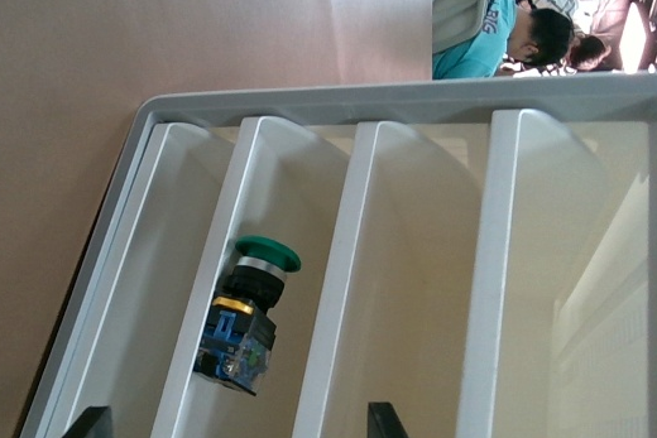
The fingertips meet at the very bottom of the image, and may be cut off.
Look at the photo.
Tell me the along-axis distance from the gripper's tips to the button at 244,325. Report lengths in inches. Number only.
3.2

